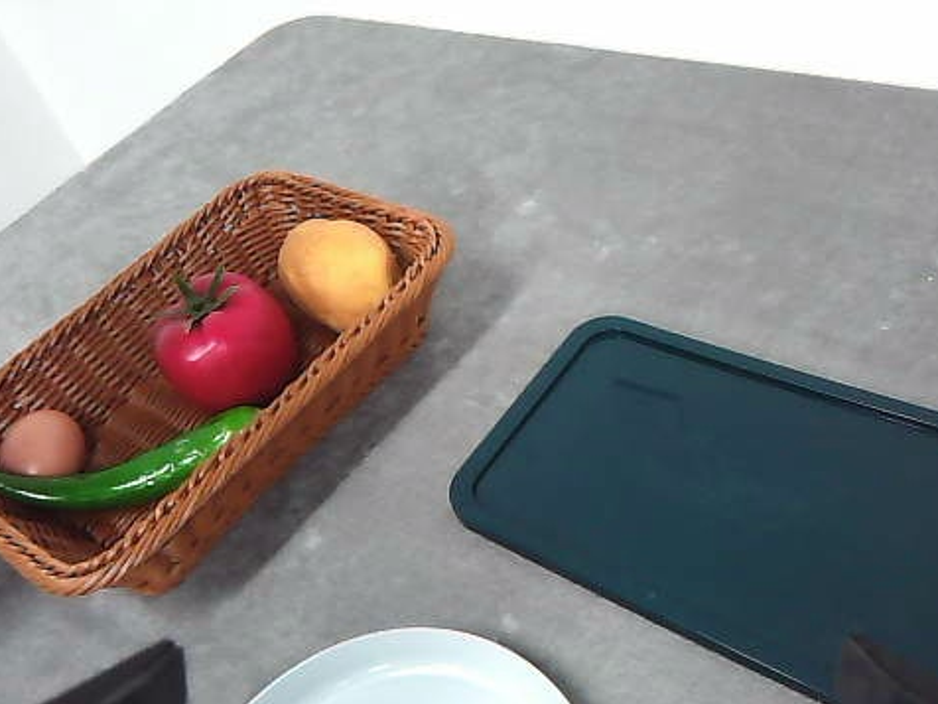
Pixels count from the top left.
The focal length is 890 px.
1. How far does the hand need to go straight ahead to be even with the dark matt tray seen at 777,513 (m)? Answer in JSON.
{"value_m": 0.278}
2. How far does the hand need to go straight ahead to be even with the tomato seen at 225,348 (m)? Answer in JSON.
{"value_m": 0.368}
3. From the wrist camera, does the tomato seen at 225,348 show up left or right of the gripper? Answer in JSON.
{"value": "left"}
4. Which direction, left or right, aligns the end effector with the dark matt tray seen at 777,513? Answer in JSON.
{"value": "right"}
